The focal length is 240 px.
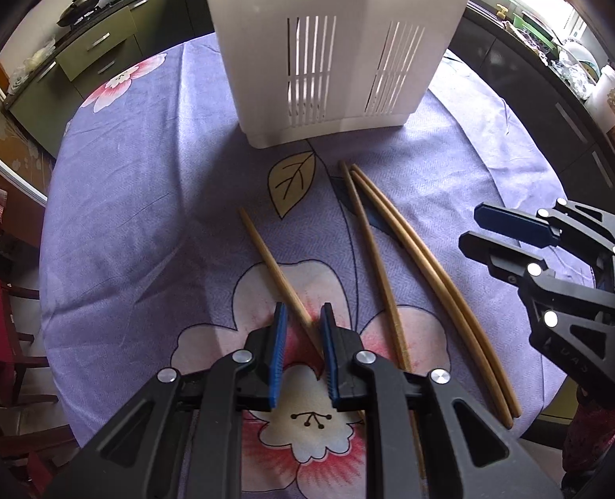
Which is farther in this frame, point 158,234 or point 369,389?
point 158,234

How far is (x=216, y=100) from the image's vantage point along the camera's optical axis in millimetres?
178

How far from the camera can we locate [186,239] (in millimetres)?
139

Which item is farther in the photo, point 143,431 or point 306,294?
point 306,294

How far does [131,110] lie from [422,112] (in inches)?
11.85

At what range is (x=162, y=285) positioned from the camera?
5.13 inches

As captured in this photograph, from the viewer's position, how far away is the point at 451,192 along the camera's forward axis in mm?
158

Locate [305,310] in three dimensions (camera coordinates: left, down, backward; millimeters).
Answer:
(1, 33, -131)

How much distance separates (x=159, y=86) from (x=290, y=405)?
32.6 centimetres

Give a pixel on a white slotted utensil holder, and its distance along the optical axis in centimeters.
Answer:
(333, 64), 10.3 centimeters

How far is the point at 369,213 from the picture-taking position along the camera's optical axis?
0.149 m

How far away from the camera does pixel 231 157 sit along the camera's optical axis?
0.158m

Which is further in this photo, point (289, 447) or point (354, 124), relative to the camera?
point (354, 124)

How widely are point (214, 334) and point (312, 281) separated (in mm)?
63

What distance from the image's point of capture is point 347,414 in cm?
11.4

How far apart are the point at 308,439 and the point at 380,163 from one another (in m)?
0.185

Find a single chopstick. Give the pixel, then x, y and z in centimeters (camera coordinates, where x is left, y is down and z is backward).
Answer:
(271, 261), at (2.1, 0.7, -13.8)

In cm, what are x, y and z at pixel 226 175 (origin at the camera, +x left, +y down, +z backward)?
(5.5, -5.0, -15.4)

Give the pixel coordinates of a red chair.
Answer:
(4, 320)

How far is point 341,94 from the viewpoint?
12.7cm
